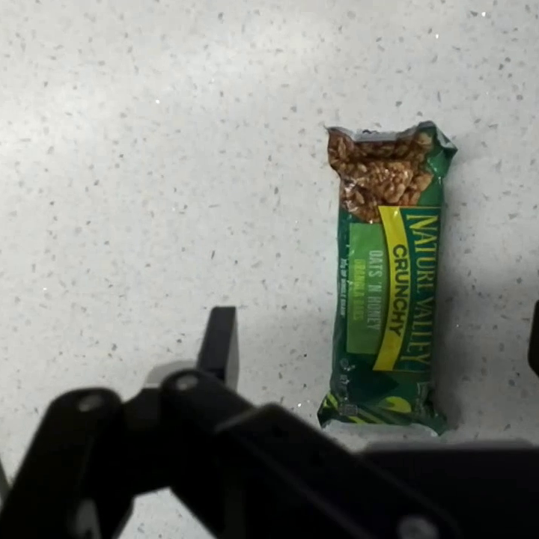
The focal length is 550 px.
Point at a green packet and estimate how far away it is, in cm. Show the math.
Position in the image: (391, 165)
Endpoints: (381, 423), (392, 133)
Apparent span = sqrt((392 - 381)^2 + (423 - 133)^2) = 290 px
Actual span ≈ 11.7 cm
Distance = focal length * actual span / apparent span = 550 * 11.7 / 290 = 22.2 cm
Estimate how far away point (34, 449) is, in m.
0.09
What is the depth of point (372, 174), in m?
0.21
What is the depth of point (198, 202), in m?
0.24
